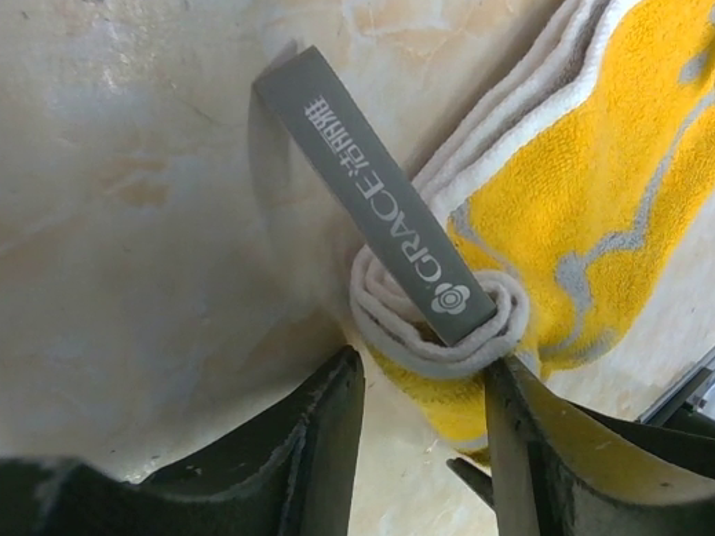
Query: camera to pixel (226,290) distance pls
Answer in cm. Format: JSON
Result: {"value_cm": 11.7}
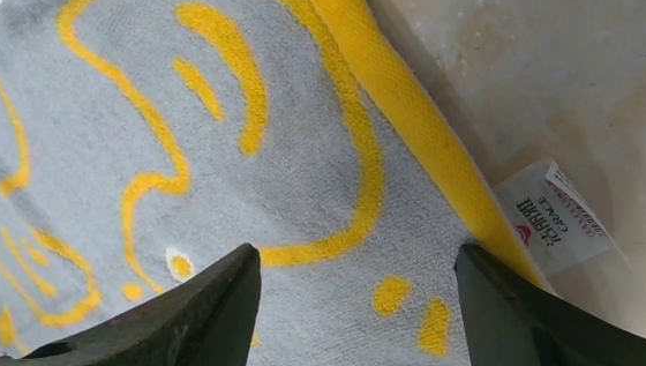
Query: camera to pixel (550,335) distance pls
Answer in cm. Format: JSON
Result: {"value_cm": 7.7}
